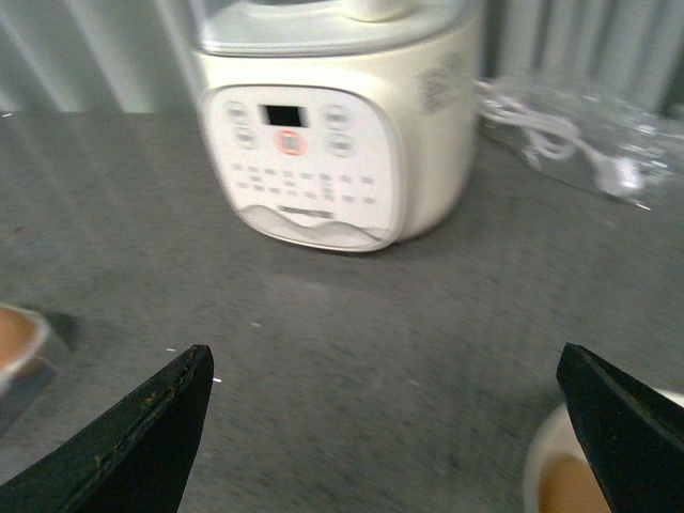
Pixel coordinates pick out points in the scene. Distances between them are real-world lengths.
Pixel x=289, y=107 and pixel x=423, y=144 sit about 0.090 m from each other.
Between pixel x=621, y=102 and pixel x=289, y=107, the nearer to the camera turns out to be pixel x=289, y=107.
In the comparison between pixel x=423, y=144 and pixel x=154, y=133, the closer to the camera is pixel x=423, y=144.
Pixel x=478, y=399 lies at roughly 0.253 m from the camera.
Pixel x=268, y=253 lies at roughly 0.385 m from the camera.
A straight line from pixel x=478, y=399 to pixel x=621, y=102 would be 0.316 m long.
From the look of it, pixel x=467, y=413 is 0.247 m from the camera.
